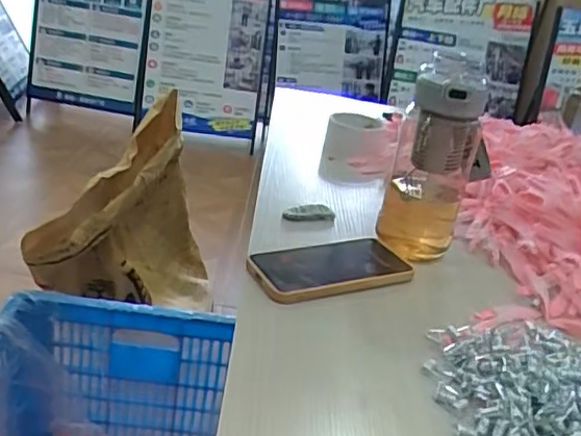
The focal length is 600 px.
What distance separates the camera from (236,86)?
291.7 centimetres

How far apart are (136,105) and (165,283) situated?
1533 mm

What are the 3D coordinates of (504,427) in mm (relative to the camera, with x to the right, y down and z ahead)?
(147, 144, 418)

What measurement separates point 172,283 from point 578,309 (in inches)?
42.84

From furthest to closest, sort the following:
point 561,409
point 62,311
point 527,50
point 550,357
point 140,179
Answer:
1. point 527,50
2. point 140,179
3. point 62,311
4. point 550,357
5. point 561,409

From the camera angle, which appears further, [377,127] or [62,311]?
[62,311]

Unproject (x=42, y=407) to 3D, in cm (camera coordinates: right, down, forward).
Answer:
(-44.3, 33.8, 106.4)

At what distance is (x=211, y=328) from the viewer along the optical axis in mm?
1052

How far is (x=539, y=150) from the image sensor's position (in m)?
0.890

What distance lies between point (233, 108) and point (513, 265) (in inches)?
94.42

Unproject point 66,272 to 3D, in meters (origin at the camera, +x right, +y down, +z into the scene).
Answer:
(-0.481, 0.116, 1.276)

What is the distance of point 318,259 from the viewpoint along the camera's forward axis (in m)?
0.591

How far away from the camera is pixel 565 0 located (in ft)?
8.462

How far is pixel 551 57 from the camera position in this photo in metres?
2.396

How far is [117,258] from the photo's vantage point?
130.6 cm

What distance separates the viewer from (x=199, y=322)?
3.447ft

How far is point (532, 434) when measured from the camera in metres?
0.416

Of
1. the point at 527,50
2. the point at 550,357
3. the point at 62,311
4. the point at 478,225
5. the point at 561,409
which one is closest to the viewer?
the point at 561,409

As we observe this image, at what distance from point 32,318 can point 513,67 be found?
2269mm

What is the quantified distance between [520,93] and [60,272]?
211.3 centimetres

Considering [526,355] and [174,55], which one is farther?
[174,55]

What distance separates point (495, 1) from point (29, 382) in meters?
2.388

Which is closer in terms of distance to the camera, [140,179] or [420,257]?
[420,257]
